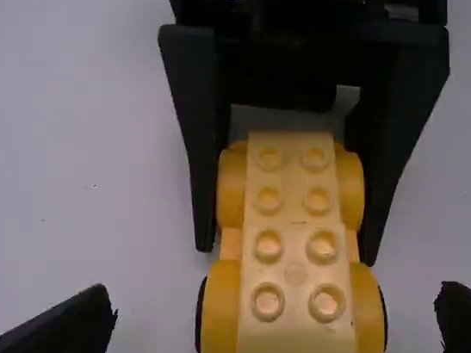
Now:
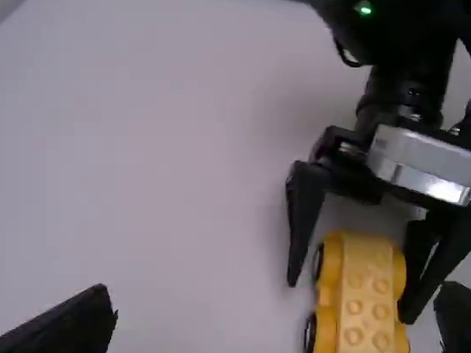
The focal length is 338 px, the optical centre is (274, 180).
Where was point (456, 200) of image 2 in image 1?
moved
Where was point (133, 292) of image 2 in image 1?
out of view
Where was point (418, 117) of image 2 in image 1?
moved
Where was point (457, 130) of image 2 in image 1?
moved
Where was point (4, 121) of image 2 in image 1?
out of view
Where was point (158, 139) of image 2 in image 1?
out of view
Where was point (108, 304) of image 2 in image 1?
on the gripper
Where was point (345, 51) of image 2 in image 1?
moved
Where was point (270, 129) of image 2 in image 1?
[151, 33]
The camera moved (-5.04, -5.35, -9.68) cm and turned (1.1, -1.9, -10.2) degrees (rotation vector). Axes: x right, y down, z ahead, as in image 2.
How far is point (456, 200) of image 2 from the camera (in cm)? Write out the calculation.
Same point in image 1: it moved, so can't triangulate
Depth ~ 15.4 cm
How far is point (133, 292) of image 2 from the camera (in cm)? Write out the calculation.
Same point in image 1: out of view, so can't triangulate
Depth ~ 23.0 cm
